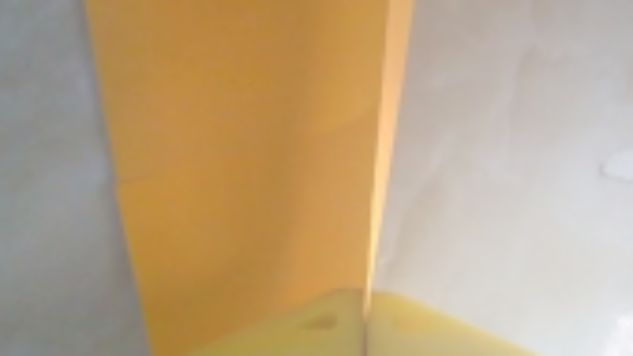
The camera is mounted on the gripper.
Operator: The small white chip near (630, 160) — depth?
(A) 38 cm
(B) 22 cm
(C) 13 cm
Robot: (C)
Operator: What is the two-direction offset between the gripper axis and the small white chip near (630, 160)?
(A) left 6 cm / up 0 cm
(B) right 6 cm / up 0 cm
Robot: (B)
